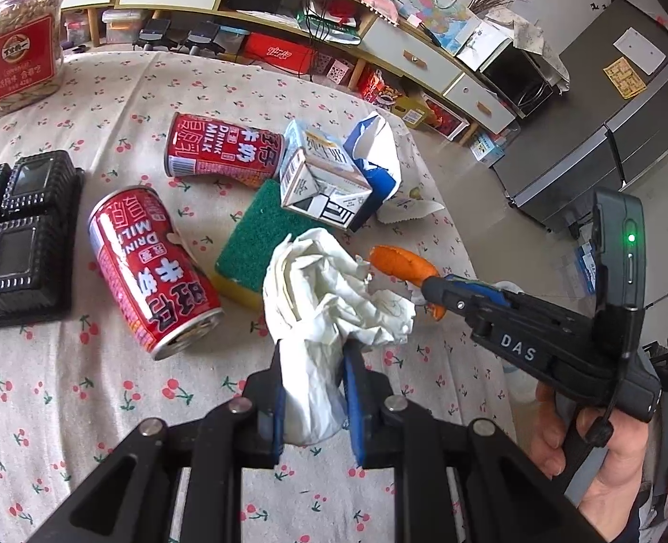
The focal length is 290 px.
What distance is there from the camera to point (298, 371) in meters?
0.091

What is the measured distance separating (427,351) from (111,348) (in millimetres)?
233

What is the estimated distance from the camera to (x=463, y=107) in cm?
115.8

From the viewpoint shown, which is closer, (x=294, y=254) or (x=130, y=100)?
(x=294, y=254)

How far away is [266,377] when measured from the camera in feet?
0.292

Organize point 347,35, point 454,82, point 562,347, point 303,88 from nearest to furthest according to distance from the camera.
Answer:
point 562,347 < point 303,88 < point 347,35 < point 454,82

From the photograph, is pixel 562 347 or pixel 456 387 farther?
pixel 456 387

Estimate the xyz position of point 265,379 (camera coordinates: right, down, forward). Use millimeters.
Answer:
(-21, 35, 87)

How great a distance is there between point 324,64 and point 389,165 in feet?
3.659

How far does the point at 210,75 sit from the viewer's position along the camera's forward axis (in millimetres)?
257

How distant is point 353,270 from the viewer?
0.436ft

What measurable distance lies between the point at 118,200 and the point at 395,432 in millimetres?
157

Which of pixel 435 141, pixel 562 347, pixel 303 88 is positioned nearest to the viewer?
pixel 562 347

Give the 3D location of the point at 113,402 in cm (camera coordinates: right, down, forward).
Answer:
(-11.7, 7.0, 11.2)

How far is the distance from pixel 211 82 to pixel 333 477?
0.379m

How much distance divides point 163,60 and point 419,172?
1.188ft

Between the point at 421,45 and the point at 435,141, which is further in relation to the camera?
the point at 435,141

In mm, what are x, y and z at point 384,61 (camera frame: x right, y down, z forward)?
(213, -831, 933)

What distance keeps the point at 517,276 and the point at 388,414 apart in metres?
1.313

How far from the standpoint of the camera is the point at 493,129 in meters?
1.287

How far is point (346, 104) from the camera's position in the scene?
0.351m

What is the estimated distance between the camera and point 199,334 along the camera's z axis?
0.464 ft

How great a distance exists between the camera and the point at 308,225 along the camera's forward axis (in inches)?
7.62
